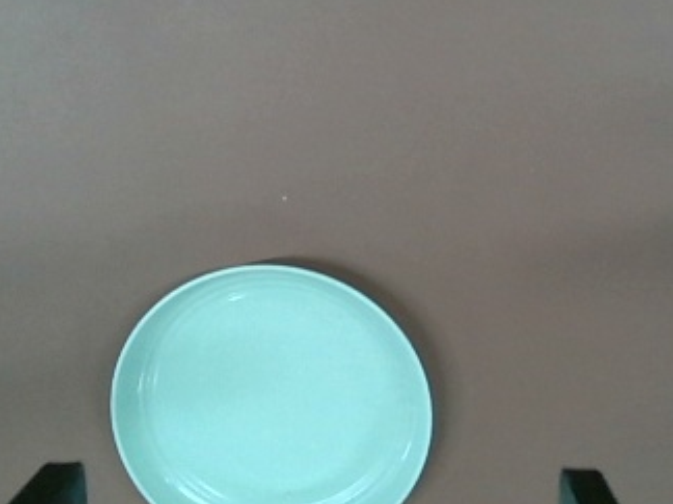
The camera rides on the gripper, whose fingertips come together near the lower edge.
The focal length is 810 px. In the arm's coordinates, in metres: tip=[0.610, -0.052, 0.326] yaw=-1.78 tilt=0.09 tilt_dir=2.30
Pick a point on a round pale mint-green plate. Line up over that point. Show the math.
Round pale mint-green plate: pixel (275, 409)
Where the gripper would land: (386, 194)
Gap right in the image: about -0.072 m
Gap up in the image: about -0.140 m
Image right, in the arm's axes = (cos(yaw), sin(yaw)) = (cos(-1.78), sin(-1.78)) = (-0.208, -0.978)
Image up, in the arm's axes = (-sin(yaw), cos(yaw)) = (0.978, -0.208)
Move = gap right * image right + gap up * image up = -0.072 * (-0.208, -0.978) + (-0.140) * (0.978, -0.208) = (-0.122, 0.100) m
Goal = tip + move = (0.610, -0.052) + (-0.122, 0.100) = (0.488, 0.048) m
Distance to move = sqrt((-0.122)^2 + 0.100^2) = 0.158 m
Lined up before moving (within 0.02 m)? 0.158 >= 0.02, so no
